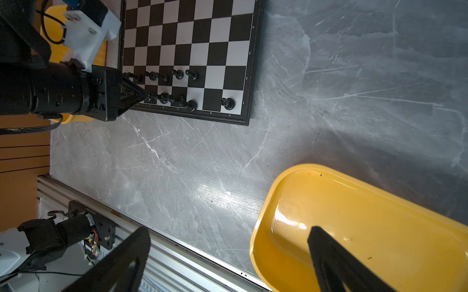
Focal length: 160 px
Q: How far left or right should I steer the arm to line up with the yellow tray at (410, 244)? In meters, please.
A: 0.228 right
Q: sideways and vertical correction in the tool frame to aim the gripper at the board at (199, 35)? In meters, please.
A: 0.048 left; 0.113 up
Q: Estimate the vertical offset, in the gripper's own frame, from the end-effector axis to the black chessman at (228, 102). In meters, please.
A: 0.023 up
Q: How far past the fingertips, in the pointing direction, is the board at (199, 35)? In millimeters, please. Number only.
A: 271
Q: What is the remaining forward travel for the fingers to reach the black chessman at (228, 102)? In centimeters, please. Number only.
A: 19.0
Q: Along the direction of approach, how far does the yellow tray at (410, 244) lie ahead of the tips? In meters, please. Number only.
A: 0.064
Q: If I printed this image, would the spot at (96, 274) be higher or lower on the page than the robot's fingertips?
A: lower
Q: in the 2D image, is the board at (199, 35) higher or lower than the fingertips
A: higher
